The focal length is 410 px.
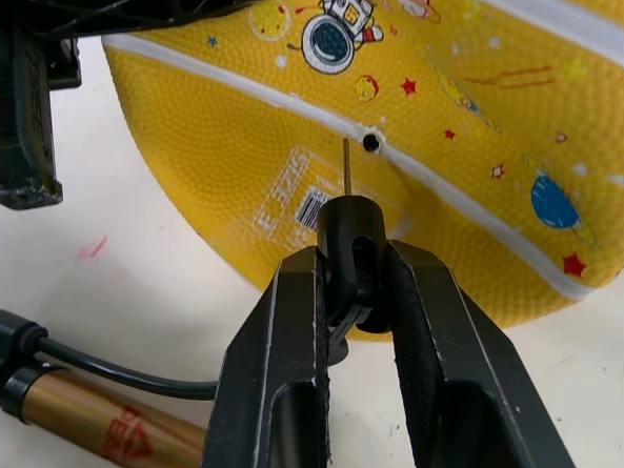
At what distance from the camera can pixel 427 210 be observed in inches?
4.77

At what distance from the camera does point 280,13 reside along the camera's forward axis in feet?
0.39

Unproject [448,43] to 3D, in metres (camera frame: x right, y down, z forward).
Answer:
(0.030, -0.042, 0.089)

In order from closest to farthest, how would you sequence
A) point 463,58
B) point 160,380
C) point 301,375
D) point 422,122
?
point 301,375 → point 463,58 → point 422,122 → point 160,380

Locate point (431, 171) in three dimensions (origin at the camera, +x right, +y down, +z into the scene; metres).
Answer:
(0.034, -0.018, 0.117)

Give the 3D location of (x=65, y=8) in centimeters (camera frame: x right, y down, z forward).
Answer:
(-6.1, -5.5, 10.0)

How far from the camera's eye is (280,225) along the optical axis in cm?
14.0

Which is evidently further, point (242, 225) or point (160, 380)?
point (160, 380)

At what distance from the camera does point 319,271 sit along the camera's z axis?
0.09 metres

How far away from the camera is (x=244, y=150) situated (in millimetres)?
137

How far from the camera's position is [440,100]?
0.358ft

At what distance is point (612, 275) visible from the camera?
0.08 metres

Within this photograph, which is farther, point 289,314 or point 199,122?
point 199,122

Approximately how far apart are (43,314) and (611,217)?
277 millimetres

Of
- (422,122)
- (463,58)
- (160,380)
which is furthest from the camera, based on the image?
(160,380)

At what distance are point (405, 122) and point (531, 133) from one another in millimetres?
40

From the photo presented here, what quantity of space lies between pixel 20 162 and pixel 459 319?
0.329ft

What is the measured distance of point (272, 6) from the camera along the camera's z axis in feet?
0.39

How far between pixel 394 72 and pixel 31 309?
24.9 cm

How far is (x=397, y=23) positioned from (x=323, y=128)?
38 millimetres

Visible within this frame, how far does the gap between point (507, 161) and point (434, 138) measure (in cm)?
2.3

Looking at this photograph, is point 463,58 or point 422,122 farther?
point 422,122

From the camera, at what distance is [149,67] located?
127mm
